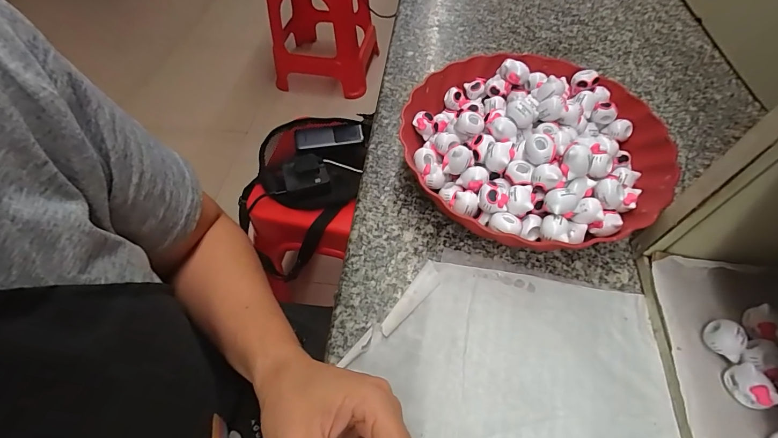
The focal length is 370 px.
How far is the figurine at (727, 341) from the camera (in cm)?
25.0
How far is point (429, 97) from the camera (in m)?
0.308
